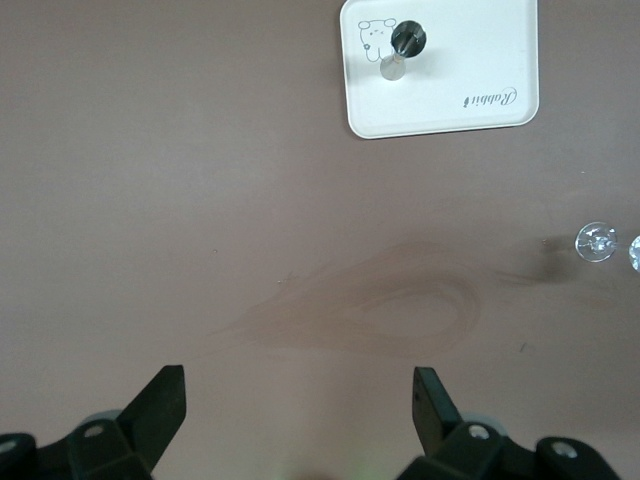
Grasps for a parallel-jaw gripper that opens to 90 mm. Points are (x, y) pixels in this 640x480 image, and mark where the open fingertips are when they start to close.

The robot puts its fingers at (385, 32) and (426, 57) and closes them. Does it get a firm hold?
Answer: Yes

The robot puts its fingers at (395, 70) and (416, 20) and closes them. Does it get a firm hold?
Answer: Yes

